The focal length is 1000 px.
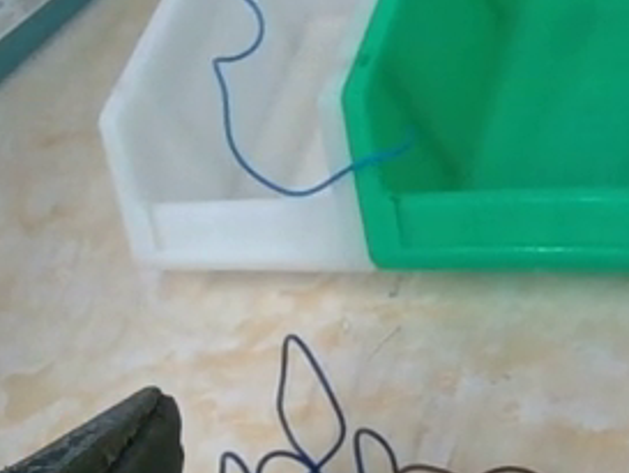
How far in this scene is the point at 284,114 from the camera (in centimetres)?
49.6

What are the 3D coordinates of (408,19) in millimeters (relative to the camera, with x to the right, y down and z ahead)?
(37, -82, 380)

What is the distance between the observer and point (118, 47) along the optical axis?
0.617m

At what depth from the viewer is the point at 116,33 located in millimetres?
628

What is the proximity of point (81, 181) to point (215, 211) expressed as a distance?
16.5 centimetres

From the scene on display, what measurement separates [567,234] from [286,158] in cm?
18.1

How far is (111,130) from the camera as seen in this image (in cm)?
42.9

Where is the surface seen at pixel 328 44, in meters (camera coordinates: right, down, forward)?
(0.009, -0.096, 0.512)

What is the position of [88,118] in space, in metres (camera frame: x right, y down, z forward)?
(-0.125, -0.066, 0.587)

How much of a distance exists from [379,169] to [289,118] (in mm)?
138

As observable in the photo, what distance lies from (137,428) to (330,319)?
0.284 meters

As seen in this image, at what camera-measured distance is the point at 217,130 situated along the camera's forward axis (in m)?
0.472

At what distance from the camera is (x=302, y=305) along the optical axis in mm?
424

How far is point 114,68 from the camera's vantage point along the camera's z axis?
60.5 centimetres

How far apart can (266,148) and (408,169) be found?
12.5 centimetres

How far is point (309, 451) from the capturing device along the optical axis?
1.250 feet

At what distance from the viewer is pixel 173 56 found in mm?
455
